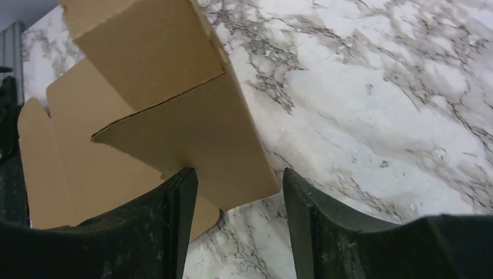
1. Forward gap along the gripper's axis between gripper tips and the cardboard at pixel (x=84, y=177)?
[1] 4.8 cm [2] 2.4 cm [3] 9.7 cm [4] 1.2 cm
3
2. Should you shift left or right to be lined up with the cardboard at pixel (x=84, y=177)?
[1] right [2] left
2
